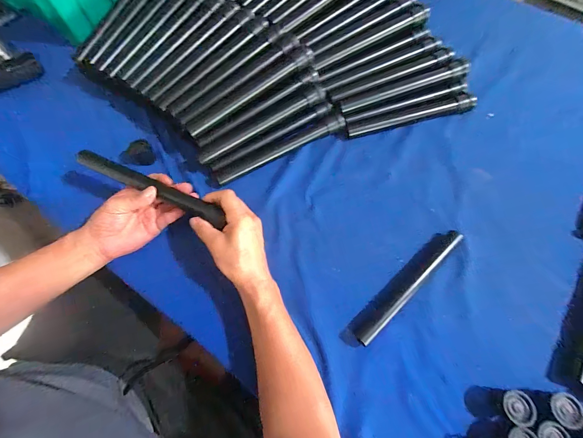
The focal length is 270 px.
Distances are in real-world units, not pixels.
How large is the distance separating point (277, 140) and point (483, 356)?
45.0 cm

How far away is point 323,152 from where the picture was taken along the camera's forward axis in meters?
0.487

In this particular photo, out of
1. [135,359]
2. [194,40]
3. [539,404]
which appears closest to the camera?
[539,404]

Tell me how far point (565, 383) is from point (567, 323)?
0.082 m

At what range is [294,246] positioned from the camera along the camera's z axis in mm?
434

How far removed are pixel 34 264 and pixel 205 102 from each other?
33.1cm

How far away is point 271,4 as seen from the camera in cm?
51.4

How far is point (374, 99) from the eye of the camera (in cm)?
49.4

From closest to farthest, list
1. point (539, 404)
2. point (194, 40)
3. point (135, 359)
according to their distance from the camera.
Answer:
point (539, 404) < point (135, 359) < point (194, 40)

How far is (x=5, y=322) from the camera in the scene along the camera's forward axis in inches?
13.19

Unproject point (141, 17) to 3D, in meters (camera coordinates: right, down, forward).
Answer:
(-0.282, -0.379, 0.513)

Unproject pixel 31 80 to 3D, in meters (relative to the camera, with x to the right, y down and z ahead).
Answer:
(-0.532, -0.284, 0.558)

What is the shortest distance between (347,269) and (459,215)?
213mm

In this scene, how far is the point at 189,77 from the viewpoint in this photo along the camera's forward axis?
472 mm

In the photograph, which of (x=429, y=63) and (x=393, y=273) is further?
(x=429, y=63)

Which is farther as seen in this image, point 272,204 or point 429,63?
point 429,63

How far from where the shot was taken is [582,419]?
0.313 m

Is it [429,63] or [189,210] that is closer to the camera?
[189,210]

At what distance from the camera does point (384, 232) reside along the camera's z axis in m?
0.434

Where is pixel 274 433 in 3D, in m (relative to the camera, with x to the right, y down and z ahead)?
(-0.019, 0.229, 0.291)

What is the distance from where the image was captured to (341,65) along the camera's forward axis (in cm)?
50.2

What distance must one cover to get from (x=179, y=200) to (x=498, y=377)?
49.4 cm

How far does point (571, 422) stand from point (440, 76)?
1.737ft
